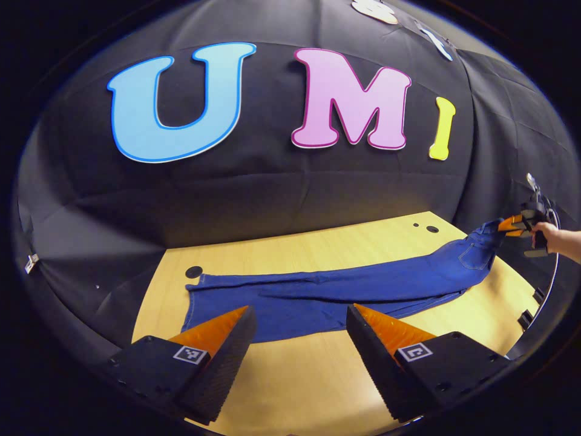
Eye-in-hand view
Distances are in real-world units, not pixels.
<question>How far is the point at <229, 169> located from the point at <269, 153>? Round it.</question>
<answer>Approx. 4 inches.</answer>
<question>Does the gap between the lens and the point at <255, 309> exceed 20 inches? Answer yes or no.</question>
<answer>No.</answer>
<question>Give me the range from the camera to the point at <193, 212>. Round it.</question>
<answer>Approx. 18 inches.</answer>
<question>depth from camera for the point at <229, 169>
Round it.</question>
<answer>Approx. 16 inches.</answer>
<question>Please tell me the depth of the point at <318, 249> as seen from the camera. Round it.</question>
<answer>Approx. 22 inches.</answer>
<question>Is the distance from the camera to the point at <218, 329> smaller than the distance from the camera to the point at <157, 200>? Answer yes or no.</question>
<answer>Yes.</answer>
